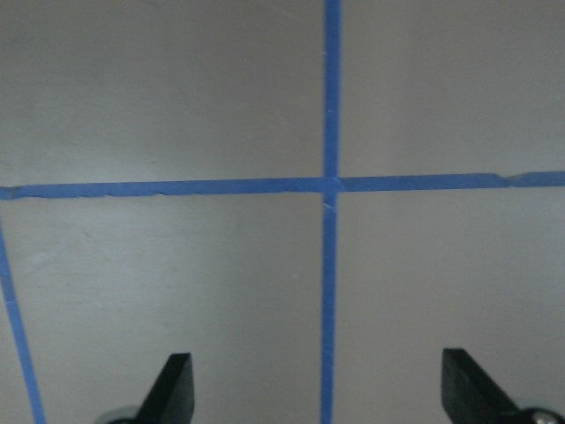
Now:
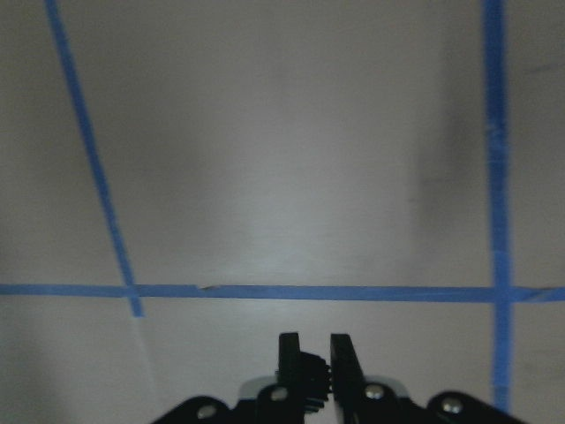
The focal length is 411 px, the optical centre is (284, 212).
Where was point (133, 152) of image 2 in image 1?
out of view
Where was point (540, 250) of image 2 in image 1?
[9, 155]
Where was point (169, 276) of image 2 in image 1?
out of view
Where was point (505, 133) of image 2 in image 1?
out of view
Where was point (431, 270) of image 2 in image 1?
out of view
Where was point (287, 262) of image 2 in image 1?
out of view
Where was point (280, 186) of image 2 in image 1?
out of view
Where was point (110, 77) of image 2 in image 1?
out of view
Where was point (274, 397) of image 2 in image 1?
on the gripper
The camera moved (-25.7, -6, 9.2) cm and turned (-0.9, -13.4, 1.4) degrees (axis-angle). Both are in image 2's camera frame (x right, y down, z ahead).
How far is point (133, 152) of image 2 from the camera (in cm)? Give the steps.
In image 1: out of view, so can't triangulate
Estimated depth ~ 26.7 cm
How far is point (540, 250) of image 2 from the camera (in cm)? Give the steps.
In image 1: (9, 155)
Lens distortion: small
With the camera's turn undone = (9, 155) rotated by (0.9, 13.4, -1.4) degrees = (130, 160)
Parallax in x = 130 - 540 = -410 px
Pixels from centre = 130 - 284 = -154 px
Depth = (focal length * move right - pixels from centre * move ahead) / parallax = (411 * (-25.7) - (-154) * 9.2) / (-410) = (-10562.7 - (-1416.8)) / (-410) = -9145.9 / (-410) = 22.3 cm
